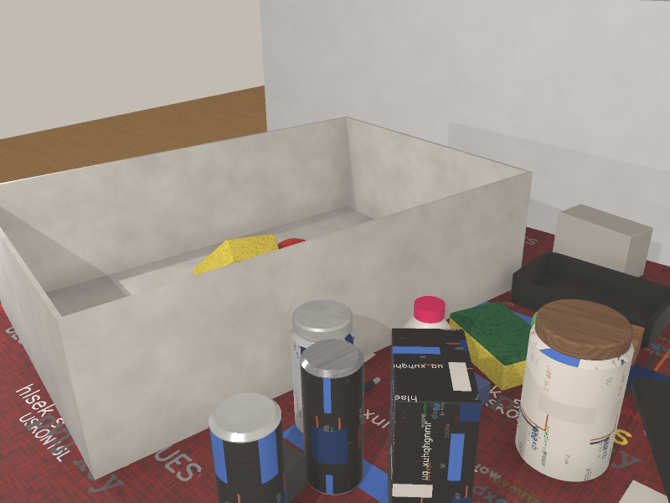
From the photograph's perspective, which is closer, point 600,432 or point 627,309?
point 600,432

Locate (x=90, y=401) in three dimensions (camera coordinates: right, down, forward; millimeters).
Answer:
(-213, 131, 553)

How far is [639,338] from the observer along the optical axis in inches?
28.30

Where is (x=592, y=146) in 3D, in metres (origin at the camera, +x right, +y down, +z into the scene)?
(0.443, -0.181, 1.093)

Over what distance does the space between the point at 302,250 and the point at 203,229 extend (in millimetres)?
422

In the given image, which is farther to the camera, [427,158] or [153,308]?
[427,158]

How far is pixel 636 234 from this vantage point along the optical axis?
2.873ft

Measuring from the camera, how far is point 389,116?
1370 mm

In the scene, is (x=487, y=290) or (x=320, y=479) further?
(x=487, y=290)

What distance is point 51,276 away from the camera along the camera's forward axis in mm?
898

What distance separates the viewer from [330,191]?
115.2cm

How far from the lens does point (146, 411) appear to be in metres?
0.592

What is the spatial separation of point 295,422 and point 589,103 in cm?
76.4

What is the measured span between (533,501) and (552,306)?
17.0 cm

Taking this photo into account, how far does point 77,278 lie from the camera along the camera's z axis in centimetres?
92.2

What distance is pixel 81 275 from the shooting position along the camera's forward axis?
0.924 metres

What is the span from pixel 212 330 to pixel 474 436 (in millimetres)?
279
